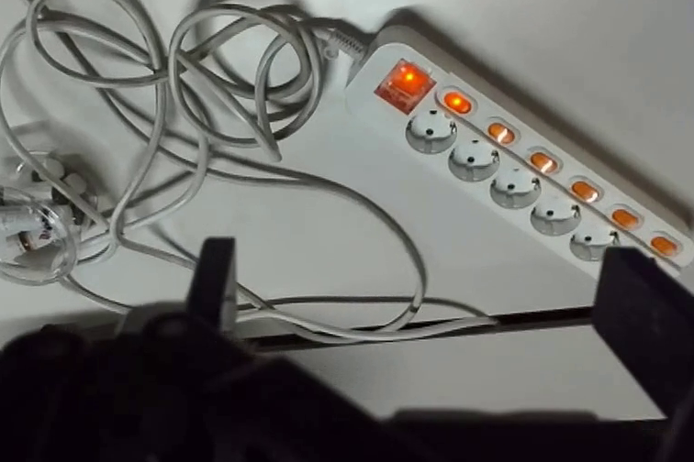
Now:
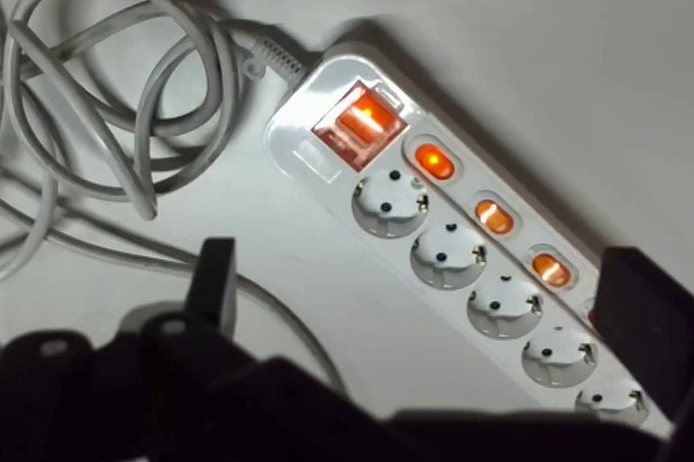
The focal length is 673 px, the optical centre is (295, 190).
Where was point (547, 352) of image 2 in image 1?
[550, 212]
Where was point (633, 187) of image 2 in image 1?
[601, 97]
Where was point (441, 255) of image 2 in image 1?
[470, 158]
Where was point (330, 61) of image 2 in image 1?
[381, 47]
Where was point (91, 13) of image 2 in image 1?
[215, 24]
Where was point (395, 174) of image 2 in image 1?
[433, 111]
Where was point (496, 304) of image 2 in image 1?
[511, 185]
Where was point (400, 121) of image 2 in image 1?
[432, 80]
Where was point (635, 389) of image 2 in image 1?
[613, 231]
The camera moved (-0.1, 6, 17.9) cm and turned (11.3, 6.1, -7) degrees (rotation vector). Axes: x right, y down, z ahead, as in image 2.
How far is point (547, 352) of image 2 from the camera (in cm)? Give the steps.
Same point in image 1: (550, 212)
Lens distortion: small
Without the rotation = (550, 212) rotated by (-11.3, -6.1, 7) degrees = (465, 371)
Disparity in x = 465 − 547 = -82 px
Pixels from centre = 465 − 295 = 170 px
Depth = (focal length × move right − pixels from centre × move ahead) ÷ disparity = (673 × (-0.1) − 170 × 17.9) ÷ (-82) = (-67.3 − 3043) ÷ (-82) = -3110.3 ÷ (-82) = 37.9 cm
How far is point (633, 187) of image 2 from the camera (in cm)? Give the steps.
Same point in image 1: (601, 97)
Lens distortion: small
Without the rotation = (601, 97) rotated by (-11.3, -6.1, 7) degrees = (518, 263)
Disparity in x = 518 − 633 = -115 px
Pixels from centre = 518 − 295 = 223 px
Depth = (focal length × move right − pixels from centre × move ahead) ÷ disparity = (673 × (-0.1) − 223 × 17.9) ÷ (-115) = (-67.3 − 3991.7) ÷ (-115) = -4059 ÷ (-115) = 35.3 cm
